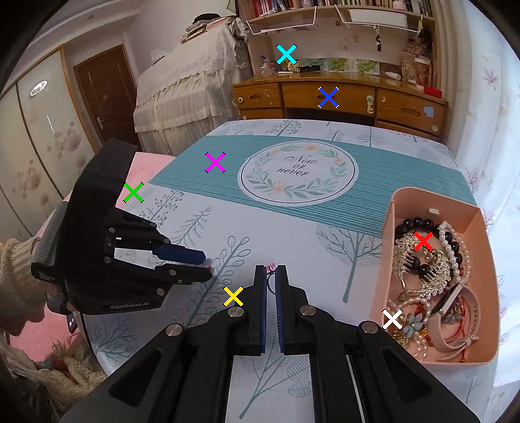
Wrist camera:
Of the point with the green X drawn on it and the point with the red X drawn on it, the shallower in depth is the point with the red X drawn on it.
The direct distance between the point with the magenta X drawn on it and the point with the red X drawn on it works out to 39.2 cm.
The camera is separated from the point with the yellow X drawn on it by 18.9 cm.
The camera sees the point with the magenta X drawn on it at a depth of 39.9 cm.
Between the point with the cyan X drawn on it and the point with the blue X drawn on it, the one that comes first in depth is the point with the blue X drawn on it.
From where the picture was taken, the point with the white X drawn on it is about 13.3 cm away.
